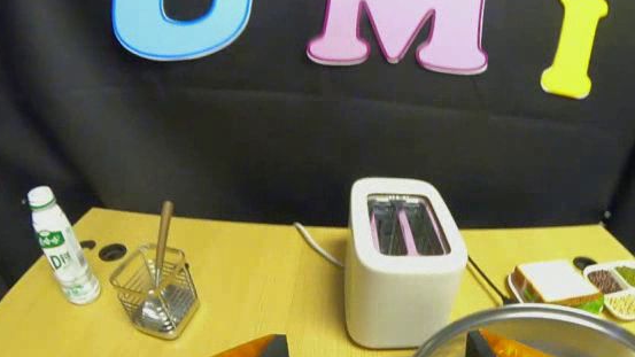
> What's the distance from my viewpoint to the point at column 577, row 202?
31.3 inches
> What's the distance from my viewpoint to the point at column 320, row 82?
26.6 inches
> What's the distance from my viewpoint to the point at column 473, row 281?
20.4 inches
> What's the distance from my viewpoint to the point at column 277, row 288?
20.7 inches
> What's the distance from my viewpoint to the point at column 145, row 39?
24.1 inches
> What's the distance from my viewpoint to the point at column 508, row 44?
24.9 inches
